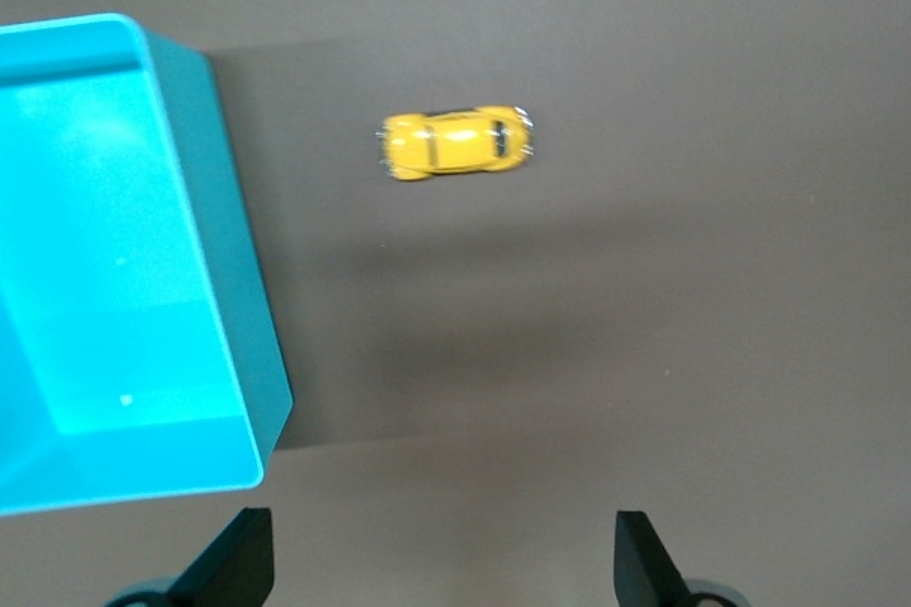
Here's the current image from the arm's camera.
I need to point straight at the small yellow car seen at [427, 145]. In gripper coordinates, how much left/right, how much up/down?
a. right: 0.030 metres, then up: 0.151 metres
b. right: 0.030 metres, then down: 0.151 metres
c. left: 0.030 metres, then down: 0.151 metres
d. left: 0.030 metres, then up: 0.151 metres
d

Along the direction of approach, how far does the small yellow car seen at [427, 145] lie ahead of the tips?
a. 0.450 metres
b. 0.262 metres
b

